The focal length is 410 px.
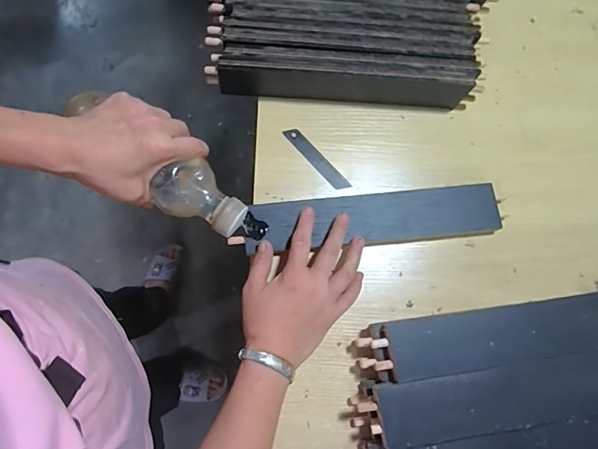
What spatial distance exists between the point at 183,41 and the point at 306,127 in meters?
1.23

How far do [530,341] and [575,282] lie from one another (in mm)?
119

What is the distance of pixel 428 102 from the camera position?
1.654ft

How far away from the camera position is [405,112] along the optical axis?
511 millimetres

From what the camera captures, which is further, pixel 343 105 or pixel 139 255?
pixel 139 255

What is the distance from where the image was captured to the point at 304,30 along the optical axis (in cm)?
45.9

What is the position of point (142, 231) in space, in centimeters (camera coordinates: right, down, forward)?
(-52.1, 2.3, 130.9)

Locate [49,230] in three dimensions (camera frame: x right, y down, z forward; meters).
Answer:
(-0.796, 0.020, 1.232)

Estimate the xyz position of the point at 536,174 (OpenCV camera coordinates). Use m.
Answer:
(0.286, -0.061, 0.517)

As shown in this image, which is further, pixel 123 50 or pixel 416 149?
pixel 123 50

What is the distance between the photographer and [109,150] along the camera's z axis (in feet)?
1.13

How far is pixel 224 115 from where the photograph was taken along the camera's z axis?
140.1cm

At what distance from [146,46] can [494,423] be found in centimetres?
160.5

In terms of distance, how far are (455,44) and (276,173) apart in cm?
24.8

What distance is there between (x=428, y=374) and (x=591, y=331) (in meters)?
0.17

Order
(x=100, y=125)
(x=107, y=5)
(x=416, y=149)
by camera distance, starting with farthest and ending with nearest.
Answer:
(x=107, y=5) → (x=416, y=149) → (x=100, y=125)

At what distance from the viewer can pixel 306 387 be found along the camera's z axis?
425 mm

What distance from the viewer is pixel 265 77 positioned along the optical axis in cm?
46.0

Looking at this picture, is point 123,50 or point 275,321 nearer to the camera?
point 275,321

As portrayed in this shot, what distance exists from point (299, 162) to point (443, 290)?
217 mm

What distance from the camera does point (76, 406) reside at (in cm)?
31.5

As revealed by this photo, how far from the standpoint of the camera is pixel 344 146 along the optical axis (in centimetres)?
49.7

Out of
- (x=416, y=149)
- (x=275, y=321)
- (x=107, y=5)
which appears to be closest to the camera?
(x=275, y=321)
